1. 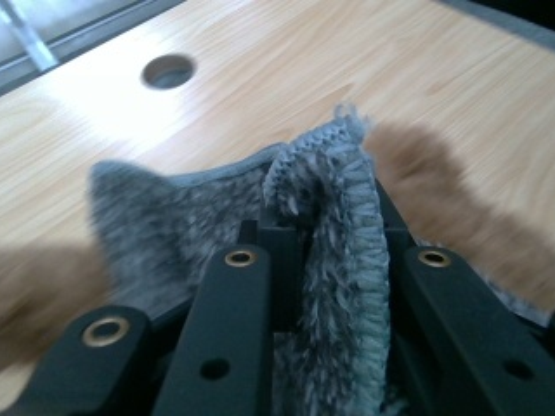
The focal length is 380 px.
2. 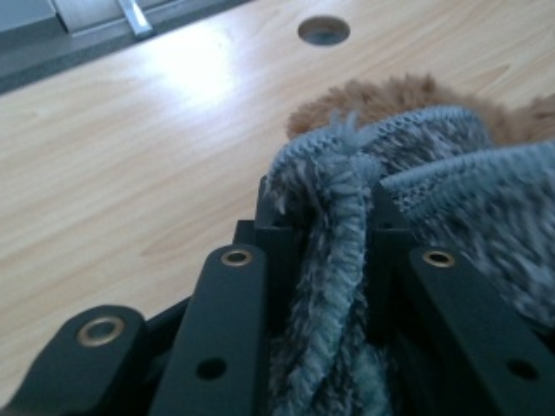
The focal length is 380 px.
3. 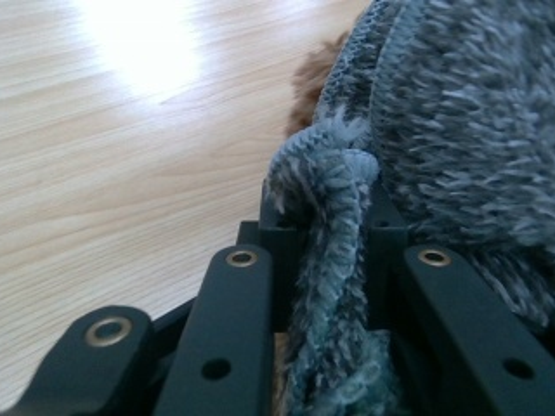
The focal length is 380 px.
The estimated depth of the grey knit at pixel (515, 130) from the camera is 9.4 cm.
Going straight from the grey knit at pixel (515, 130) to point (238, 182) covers 14.7 cm.
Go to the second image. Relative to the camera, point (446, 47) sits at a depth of 32.9 cm.
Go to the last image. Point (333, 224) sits 8.2 cm from the camera.
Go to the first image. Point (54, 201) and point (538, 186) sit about 34.0 cm from each other.
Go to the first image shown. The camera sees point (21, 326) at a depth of 22.7 cm.
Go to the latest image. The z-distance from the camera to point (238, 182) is 21.5 cm.
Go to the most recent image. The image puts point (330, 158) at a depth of 8.8 cm.
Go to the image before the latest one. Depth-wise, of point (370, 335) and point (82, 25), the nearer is point (370, 335).
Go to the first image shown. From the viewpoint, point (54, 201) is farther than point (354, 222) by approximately 19.5 cm.
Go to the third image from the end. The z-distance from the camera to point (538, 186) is 24.8 cm.
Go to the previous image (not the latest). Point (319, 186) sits 8.8 cm from the camera.
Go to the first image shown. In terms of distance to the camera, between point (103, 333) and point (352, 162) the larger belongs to point (352, 162).
